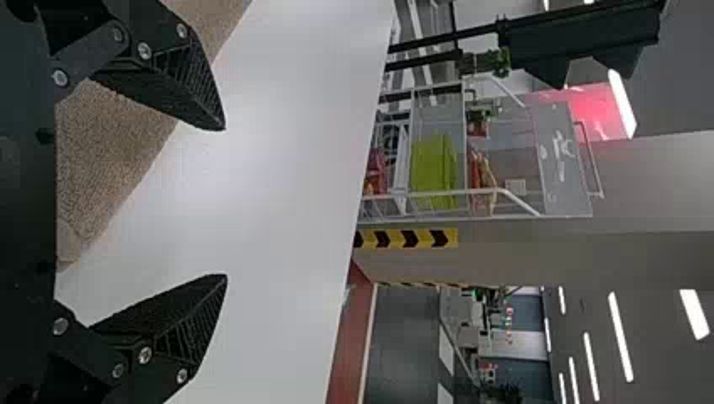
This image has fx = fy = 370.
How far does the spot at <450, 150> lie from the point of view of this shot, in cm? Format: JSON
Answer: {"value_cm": 187.9}
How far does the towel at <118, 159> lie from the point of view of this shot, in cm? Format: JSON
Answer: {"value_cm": 22.5}
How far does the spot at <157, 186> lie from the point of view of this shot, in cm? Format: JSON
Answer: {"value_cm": 27.1}
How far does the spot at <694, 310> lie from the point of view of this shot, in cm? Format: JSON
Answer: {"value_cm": 326.0}
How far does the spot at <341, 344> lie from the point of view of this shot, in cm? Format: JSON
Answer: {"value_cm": 267.0}
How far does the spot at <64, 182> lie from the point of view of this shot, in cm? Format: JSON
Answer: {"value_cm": 19.6}
